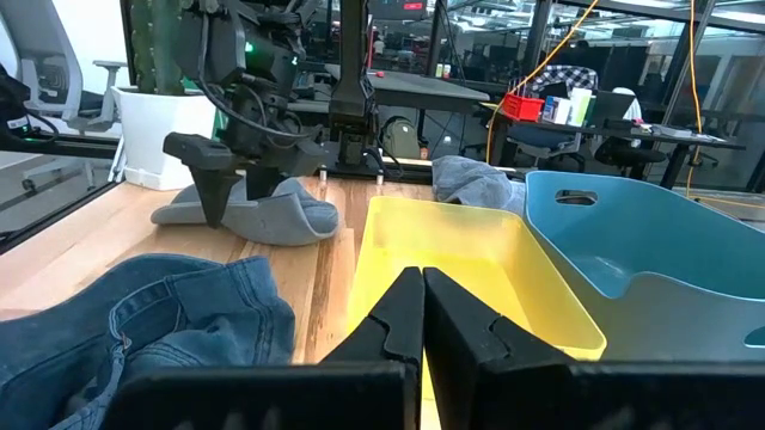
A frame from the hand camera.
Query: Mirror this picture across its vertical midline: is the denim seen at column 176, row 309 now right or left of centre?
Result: Right.
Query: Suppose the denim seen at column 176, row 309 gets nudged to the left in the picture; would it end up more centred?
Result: No.
